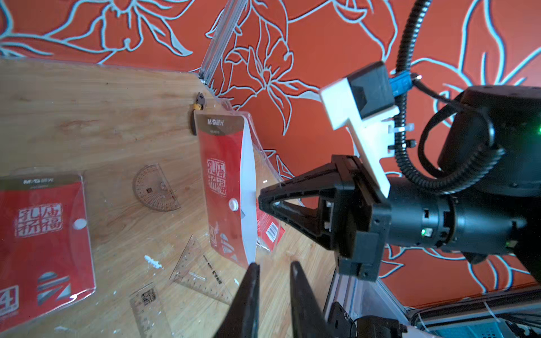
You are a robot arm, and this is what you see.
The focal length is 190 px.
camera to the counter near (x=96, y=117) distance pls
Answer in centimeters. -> 35.5 cm
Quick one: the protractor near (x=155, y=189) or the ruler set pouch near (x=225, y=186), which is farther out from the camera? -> The protractor
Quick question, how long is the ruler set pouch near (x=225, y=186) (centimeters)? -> 14.9 cm
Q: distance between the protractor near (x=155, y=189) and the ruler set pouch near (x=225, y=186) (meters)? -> 0.238 m
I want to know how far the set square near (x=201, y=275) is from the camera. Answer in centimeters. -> 31.2 cm
